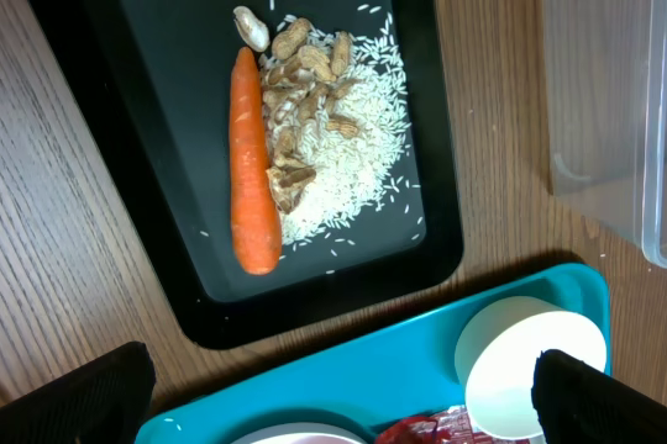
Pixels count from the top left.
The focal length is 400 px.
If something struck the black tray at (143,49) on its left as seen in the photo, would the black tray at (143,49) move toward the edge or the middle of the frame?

The middle

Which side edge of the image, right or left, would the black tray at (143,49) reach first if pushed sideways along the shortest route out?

Left

